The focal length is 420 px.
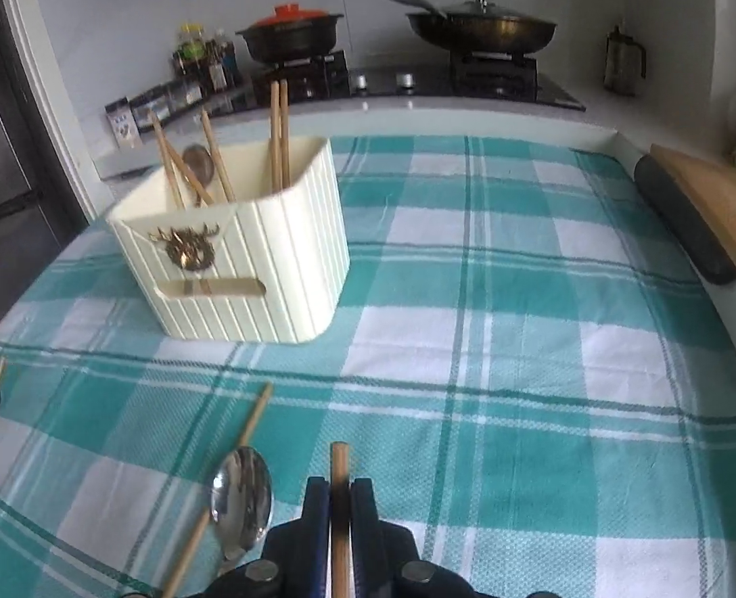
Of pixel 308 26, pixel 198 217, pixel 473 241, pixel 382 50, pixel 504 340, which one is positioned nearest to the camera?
pixel 198 217

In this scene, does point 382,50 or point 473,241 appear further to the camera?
point 382,50

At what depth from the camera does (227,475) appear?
215 mm

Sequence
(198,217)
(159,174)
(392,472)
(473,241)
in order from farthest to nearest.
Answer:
1. (473,241)
2. (159,174)
3. (198,217)
4. (392,472)

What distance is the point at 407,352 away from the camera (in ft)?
1.002

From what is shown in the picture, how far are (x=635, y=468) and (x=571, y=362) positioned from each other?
9.4 centimetres

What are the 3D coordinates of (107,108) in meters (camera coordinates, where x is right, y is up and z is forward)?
(-0.563, 0.465, 0.736)

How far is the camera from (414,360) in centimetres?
29.8

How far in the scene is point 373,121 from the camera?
2.143 ft

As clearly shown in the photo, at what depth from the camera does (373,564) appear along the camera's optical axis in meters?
0.068

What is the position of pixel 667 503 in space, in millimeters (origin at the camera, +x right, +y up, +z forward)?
(193, -115, 188)

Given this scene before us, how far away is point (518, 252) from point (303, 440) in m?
0.274

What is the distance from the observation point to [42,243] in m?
0.883

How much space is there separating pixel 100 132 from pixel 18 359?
0.665 m

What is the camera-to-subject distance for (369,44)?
105.4 centimetres

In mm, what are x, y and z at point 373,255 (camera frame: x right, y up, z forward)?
(5, 43, 407)

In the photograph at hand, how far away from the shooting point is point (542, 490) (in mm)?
211

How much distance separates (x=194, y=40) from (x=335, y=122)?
0.710m

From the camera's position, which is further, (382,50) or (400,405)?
(382,50)

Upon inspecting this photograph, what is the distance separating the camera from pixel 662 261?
1.226 feet

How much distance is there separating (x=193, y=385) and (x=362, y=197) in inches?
12.21

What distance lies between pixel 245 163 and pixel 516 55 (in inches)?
27.31
